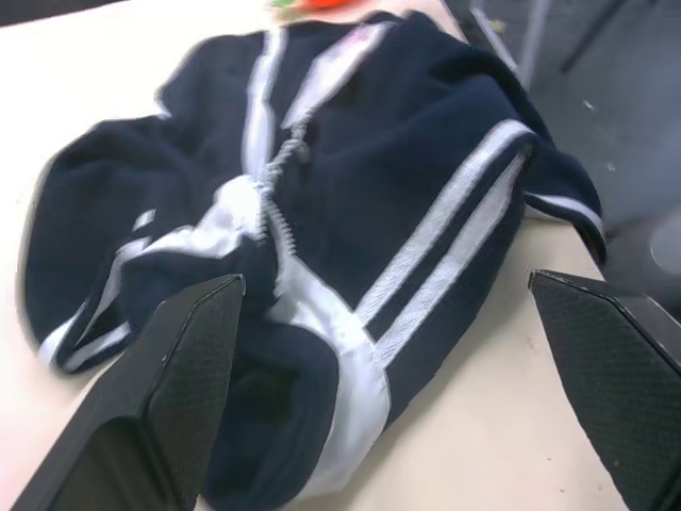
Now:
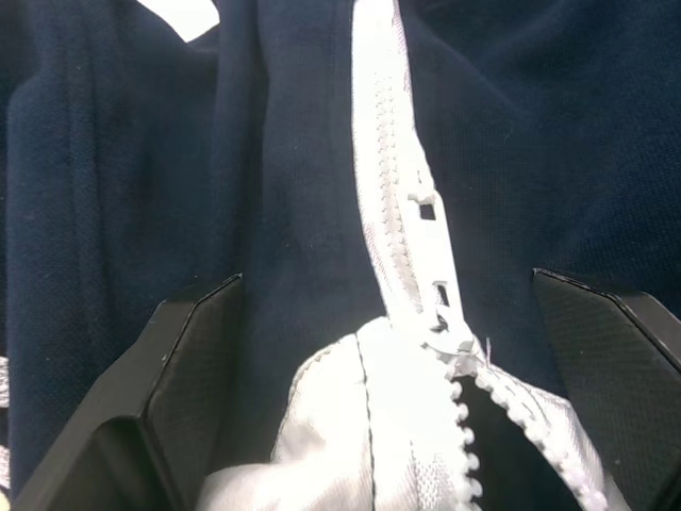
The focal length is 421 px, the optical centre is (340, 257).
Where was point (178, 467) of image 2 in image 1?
on the gripper
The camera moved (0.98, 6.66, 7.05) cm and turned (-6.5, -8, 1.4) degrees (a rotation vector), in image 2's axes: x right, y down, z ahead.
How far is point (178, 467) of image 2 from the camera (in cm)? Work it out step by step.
In image 1: it moves with the camera, so can't triangulate
Depth ≈ 6.4 cm
